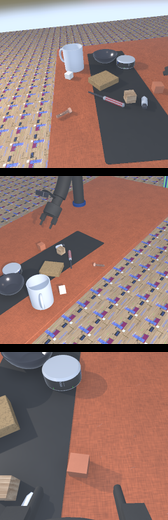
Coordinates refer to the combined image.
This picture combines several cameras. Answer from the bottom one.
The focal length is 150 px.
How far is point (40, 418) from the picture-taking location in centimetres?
31.5

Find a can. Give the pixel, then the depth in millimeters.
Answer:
(62, 372), 324 millimeters

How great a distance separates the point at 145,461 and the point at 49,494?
168 mm

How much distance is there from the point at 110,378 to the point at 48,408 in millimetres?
162

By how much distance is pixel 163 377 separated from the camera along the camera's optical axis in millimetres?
352

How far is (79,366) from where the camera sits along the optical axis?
13.09 inches

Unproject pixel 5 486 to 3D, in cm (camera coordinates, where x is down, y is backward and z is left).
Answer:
(7.1, -22.4, 11.1)

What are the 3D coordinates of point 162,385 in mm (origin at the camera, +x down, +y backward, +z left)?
(-115, -342, -178)

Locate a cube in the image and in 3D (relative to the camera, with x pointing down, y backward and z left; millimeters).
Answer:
[2,488], at (73, -223, 114)

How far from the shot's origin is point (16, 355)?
398mm

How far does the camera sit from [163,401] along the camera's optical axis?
0.320 metres

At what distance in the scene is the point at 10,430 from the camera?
0.964 ft

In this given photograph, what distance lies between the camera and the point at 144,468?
0.838 ft

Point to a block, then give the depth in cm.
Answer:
[78,465], 23.4 cm

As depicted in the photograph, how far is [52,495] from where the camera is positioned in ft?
0.801
